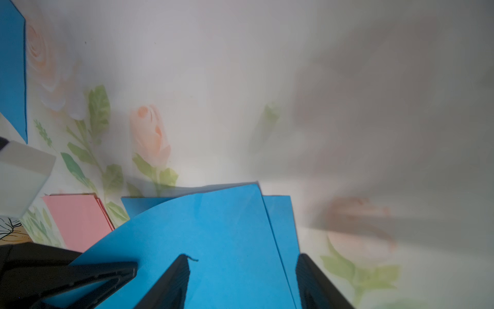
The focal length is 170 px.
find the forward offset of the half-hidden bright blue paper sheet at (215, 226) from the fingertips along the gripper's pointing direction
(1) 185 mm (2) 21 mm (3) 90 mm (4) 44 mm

(4)

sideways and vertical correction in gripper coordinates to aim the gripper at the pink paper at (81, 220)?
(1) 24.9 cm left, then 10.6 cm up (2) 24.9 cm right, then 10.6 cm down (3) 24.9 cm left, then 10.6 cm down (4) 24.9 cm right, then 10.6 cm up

(3)

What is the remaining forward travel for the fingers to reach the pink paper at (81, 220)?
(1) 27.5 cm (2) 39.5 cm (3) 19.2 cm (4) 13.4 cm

(4)

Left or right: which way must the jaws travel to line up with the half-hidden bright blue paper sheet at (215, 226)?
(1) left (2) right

(1)

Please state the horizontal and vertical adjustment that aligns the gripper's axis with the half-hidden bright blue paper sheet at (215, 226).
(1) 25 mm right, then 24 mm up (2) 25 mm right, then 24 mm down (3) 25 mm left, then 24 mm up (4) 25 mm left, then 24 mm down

(4)

